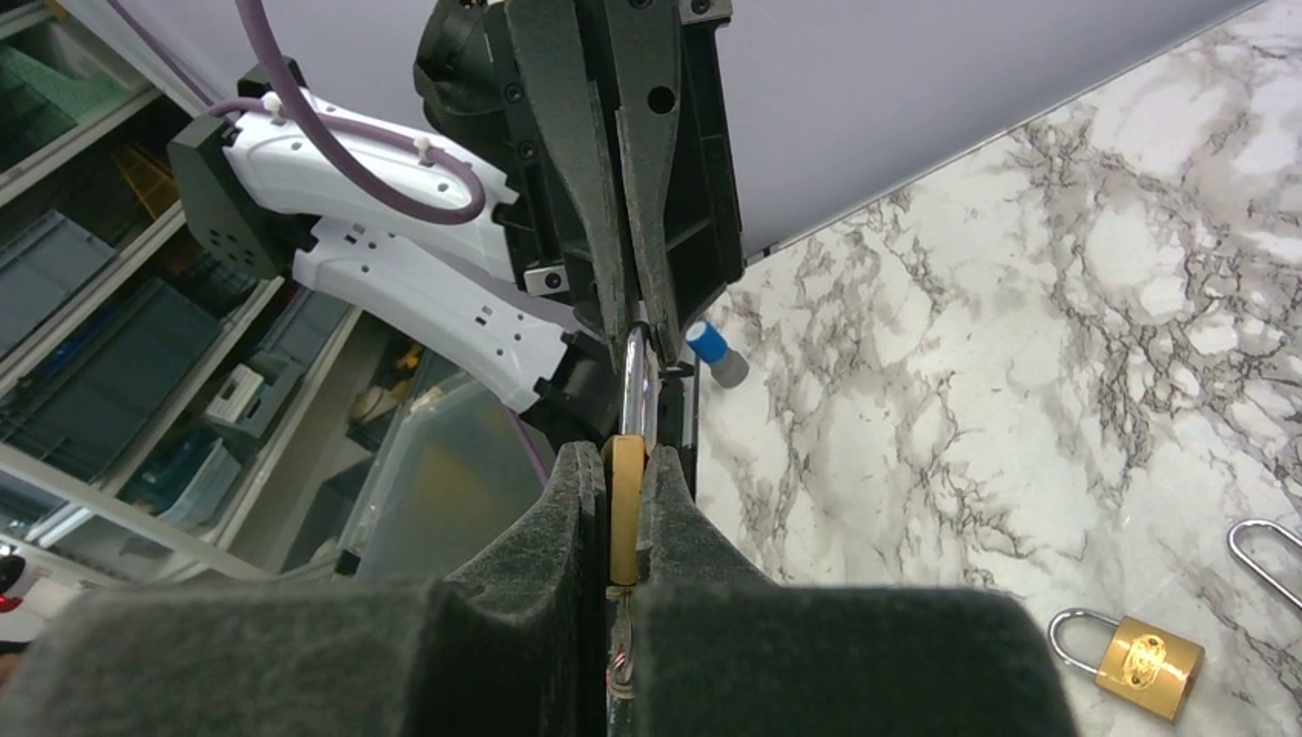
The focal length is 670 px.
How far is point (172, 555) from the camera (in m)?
1.850
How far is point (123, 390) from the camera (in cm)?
178.3
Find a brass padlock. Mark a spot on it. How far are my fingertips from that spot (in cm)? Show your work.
Where the fingertips would meet: pixel (630, 457), depth: about 14.9 cm
Brass padlock: pixel (1146, 671), depth: about 29.5 cm
Ahead = object depth - fingertip depth = 29.5 - 14.9 = 14.6 cm
Right of the fingertips: about 22.5 cm
Down from the fingertips: about 11.5 cm
Total distance = sqrt(ahead^2 + right^2 + down^2) = sqrt(14.6^2 + 22.5^2 + 11.5^2) = 29.2 cm
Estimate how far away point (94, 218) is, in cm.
193.6
